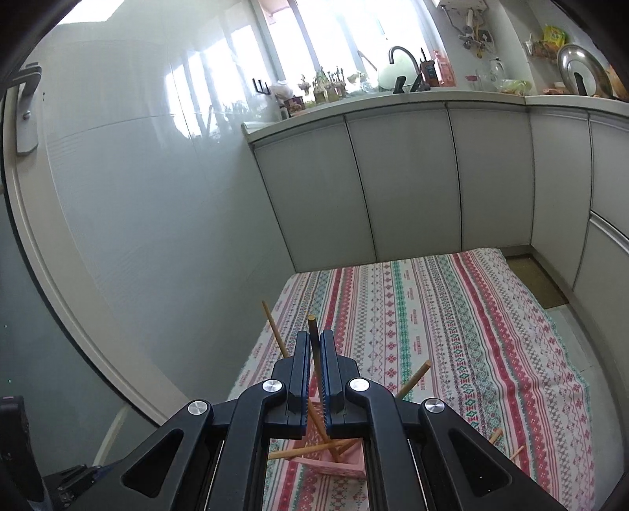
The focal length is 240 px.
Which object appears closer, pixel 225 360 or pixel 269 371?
pixel 269 371

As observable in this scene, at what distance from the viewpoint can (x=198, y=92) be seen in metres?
0.572

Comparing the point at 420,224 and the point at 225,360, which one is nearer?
the point at 225,360

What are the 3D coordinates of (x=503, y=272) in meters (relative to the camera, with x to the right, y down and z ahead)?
(0.437, -0.007, 0.440)

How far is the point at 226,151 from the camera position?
0.739 metres

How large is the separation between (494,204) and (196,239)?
113.5cm

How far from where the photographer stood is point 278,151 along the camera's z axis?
0.896 meters

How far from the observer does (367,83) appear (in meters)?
1.108

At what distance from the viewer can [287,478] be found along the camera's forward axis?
0.240 metres

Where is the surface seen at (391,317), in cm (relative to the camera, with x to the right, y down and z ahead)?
(15.0, 8.1, 46.1)

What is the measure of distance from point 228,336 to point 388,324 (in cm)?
47.9

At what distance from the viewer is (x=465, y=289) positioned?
44.9cm

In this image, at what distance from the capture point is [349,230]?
103.6cm

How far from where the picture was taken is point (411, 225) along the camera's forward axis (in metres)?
0.956

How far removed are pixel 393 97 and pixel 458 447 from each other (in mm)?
971

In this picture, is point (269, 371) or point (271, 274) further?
point (271, 274)

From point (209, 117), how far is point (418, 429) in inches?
36.23
